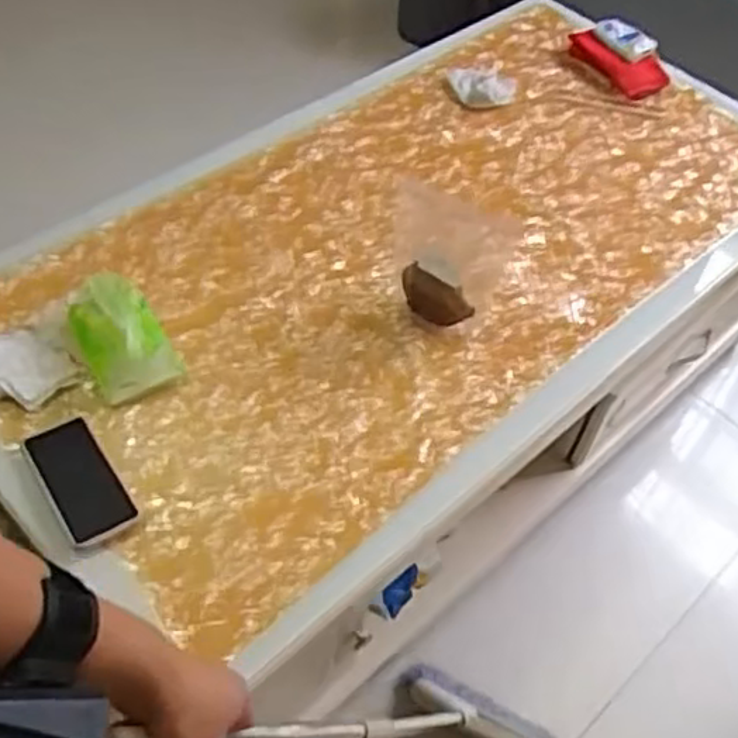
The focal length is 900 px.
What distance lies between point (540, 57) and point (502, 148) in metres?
0.307

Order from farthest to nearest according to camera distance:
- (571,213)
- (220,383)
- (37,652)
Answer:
(571,213) > (220,383) > (37,652)

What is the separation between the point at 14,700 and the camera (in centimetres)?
43.9

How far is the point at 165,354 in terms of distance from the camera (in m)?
1.113

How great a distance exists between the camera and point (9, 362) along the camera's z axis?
1091 mm

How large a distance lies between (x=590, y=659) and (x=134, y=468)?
76.6 centimetres

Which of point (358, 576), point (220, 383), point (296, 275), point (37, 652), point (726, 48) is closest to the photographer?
point (37, 652)

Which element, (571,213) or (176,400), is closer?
(176,400)

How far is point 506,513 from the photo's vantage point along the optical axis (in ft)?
4.705

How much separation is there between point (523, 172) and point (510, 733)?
2.798ft

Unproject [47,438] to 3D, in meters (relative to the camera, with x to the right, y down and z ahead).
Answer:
(-0.377, 0.081, 1.051)

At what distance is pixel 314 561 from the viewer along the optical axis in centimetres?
99.4

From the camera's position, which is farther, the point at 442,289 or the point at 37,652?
the point at 442,289

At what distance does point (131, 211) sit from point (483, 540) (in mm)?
709

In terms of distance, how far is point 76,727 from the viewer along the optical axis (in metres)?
0.453

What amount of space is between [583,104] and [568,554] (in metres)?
0.777

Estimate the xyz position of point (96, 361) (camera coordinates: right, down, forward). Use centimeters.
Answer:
(-33.9, -1.0, 111.7)

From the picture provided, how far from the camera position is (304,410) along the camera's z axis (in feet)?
3.675

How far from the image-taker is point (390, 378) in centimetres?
117.0

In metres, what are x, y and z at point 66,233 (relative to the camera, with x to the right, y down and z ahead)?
(-0.438, -0.198, 1.301)

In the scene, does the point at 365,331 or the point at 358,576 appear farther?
the point at 365,331

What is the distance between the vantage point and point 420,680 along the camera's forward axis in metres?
1.339

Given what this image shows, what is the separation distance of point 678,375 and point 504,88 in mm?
592
